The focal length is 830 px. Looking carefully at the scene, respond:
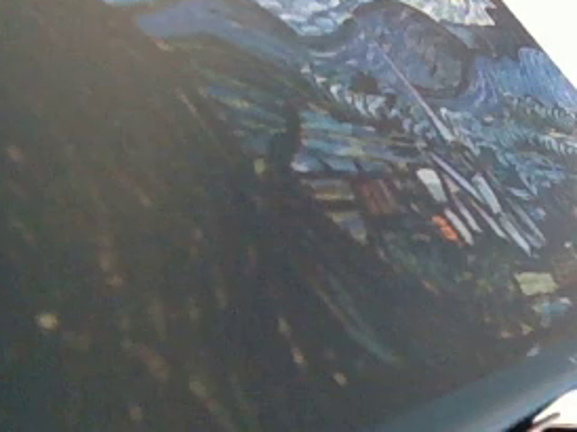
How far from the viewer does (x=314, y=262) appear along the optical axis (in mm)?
68

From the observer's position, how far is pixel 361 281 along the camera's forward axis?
0.231 ft

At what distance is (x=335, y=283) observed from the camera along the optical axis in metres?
0.068

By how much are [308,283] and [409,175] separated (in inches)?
1.04

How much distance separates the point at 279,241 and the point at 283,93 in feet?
0.063

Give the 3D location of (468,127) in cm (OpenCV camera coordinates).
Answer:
(2.3, -1.1, 10.6)

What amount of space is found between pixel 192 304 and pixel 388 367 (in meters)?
0.019

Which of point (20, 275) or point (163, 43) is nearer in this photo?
point (20, 275)

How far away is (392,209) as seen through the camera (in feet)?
0.267

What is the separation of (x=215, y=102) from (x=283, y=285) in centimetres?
1.8

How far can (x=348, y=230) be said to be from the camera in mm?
74

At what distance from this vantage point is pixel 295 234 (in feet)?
0.224

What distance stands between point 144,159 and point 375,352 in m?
0.023

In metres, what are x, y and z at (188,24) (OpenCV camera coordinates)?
(-0.009, -0.017, 0.077)

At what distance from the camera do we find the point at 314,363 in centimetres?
6.1

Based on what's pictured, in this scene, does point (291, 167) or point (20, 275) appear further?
point (291, 167)

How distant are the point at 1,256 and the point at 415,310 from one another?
0.125 feet

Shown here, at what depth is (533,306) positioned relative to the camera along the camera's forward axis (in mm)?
89

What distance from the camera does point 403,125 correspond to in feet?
0.307

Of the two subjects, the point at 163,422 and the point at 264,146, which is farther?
the point at 264,146

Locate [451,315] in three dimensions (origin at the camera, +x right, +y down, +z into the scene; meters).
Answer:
(0.015, 0.009, 0.077)
